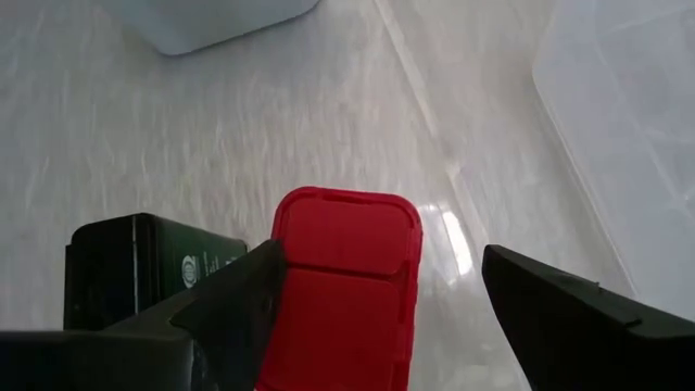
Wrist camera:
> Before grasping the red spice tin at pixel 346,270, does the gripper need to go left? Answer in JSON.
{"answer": true}
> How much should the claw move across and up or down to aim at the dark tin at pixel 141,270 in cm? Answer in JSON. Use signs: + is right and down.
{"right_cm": -7.9, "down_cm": 0.6}
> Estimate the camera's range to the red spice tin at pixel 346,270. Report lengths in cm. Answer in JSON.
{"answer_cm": 10.7}
